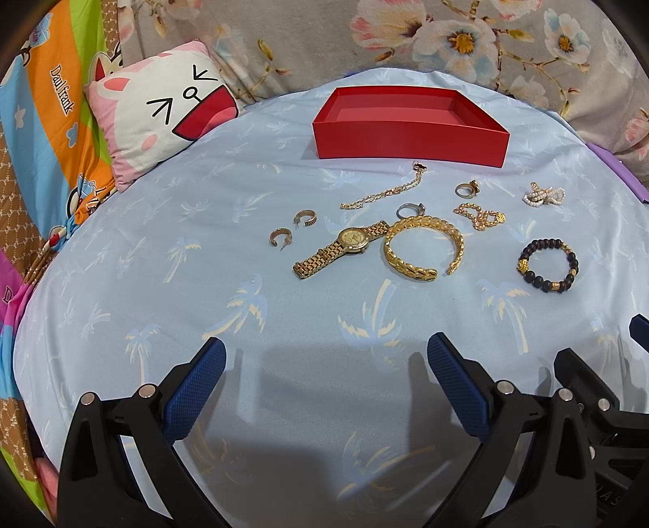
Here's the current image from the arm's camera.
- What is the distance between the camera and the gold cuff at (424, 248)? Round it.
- 7 in
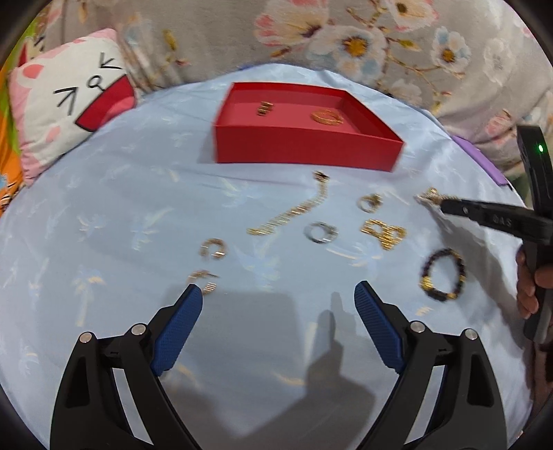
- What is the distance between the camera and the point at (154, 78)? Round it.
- 16 in
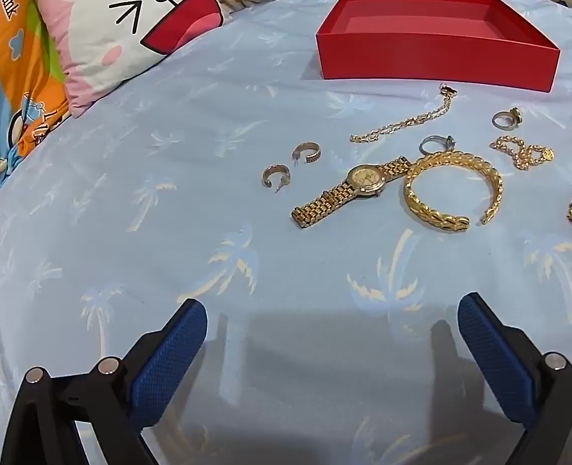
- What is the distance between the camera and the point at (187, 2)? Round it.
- 17 in
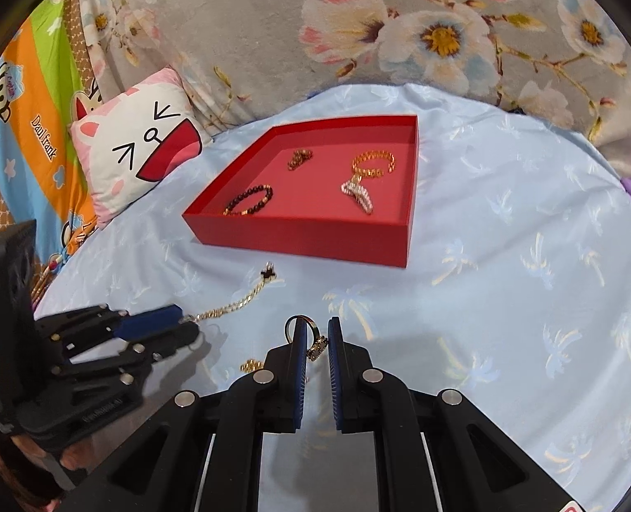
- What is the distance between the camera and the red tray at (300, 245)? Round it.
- 9 in
